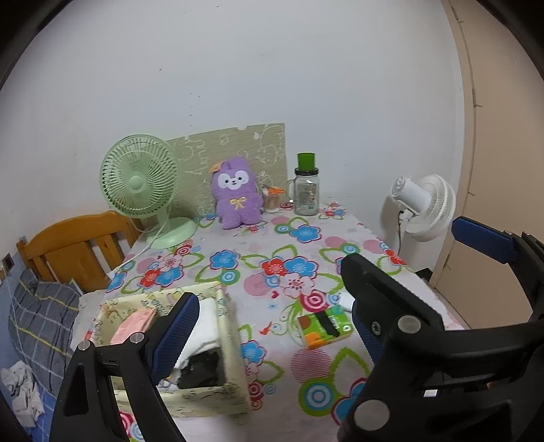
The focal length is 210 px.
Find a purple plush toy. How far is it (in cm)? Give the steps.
Pixel: (236, 197)
Edges: (214, 198), (256, 188)
Apparent size = √((256 - 214)² + (198 - 188)²) = 43 px
Real size ≈ 12.9 cm
Depth = focal length · real size / apparent size = 210 · 12.9 / 43 = 63.0 cm
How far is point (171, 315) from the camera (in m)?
0.086
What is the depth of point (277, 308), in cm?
34.2
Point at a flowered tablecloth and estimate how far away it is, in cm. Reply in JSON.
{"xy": [238, 258], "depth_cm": 47.3}
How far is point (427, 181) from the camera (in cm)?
67.5
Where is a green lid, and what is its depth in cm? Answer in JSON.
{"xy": [306, 162], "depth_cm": 56.6}
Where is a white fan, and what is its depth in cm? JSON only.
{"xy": [425, 207], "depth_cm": 65.3}
